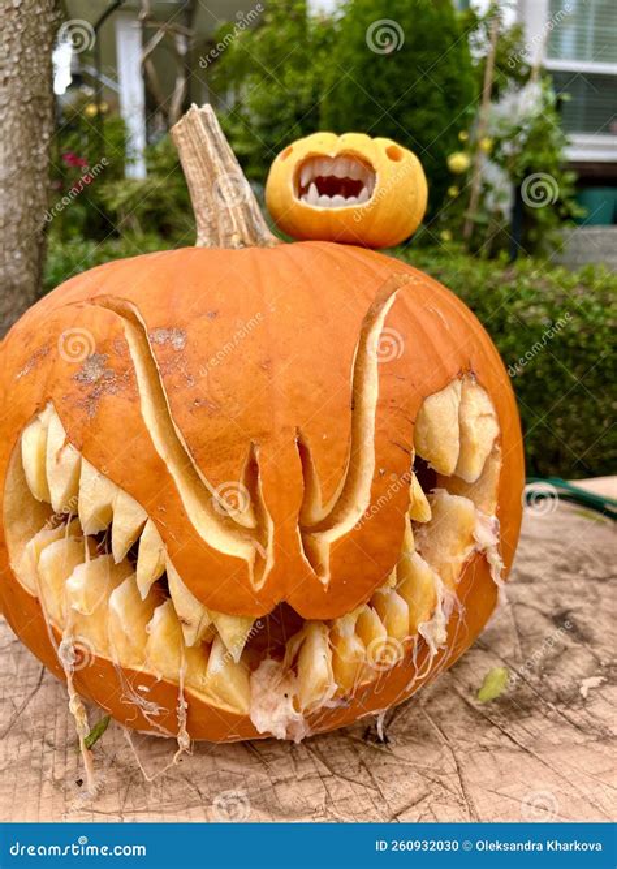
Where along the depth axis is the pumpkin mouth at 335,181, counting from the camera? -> Approximately 77.4 centimeters.
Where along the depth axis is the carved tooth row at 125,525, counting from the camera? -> Approximately 61.9 centimeters.
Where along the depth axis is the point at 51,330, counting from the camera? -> Approximately 66.3 centimeters.
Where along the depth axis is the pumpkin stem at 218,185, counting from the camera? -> Approximately 75.1 centimeters.
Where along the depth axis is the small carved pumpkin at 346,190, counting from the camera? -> Approximately 77.6 centimeters.
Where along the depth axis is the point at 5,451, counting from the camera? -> Approximately 66.1 centimeters.
